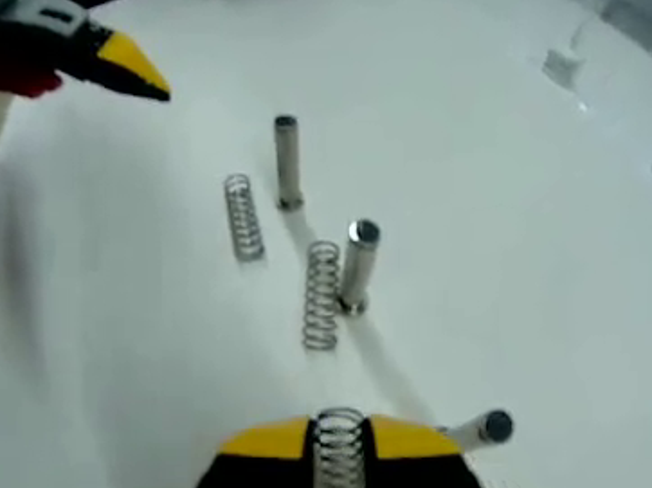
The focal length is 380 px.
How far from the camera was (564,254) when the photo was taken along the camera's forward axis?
20.5cm

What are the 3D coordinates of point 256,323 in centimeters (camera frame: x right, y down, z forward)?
(-3.3, 3.8, 17.5)

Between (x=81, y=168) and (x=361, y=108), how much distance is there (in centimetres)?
21.8

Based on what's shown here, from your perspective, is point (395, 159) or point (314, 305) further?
point (395, 159)

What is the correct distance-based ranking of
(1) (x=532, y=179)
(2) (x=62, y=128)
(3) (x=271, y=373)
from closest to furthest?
(3) (x=271, y=373)
(1) (x=532, y=179)
(2) (x=62, y=128)

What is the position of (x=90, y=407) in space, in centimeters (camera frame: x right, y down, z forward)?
(-11.3, 7.8, 14.3)

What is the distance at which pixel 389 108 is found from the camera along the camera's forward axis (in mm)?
281

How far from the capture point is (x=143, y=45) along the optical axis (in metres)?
0.353

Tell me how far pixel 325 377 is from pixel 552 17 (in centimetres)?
74.2

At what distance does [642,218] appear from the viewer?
0.229 meters

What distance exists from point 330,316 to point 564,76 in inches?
14.70

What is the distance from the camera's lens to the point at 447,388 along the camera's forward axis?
159 mm

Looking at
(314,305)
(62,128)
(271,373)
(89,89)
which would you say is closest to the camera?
(271,373)

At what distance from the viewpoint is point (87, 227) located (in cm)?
20.3

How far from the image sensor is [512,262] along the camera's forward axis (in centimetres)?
20.1

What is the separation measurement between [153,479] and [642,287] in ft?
1.008

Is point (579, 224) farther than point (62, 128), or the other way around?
point (62, 128)

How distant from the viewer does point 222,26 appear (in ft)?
1.240

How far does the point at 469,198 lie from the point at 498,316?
3.22 inches

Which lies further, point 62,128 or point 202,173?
point 62,128

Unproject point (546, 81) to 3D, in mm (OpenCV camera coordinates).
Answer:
(246, -182, 343)

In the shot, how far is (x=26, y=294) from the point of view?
0.173 m

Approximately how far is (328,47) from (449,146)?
0.175 meters
